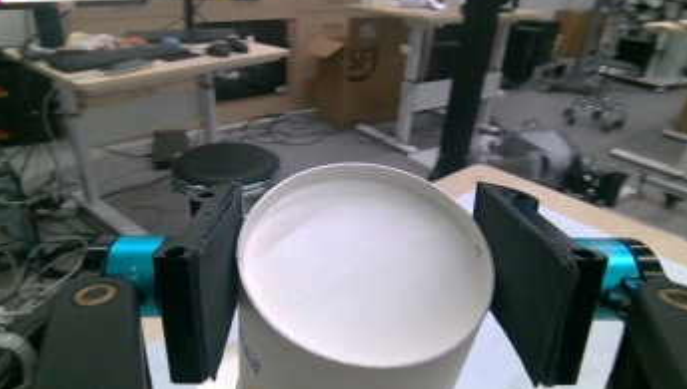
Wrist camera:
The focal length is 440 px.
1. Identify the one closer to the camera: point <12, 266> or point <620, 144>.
point <12, 266>
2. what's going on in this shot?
A gripper with black pads and teal parts is holding a white round container over a table, with desks, a black stool and a cardboard box in the room behind.
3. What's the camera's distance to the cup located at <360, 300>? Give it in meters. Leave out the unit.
0.09
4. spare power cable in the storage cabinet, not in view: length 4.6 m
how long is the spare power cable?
The spare power cable is 4.6 m long.
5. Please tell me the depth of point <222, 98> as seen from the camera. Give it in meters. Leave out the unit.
2.68
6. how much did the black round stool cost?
I can't tell the stool's price from a photo.
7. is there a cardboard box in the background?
Yes, there is.
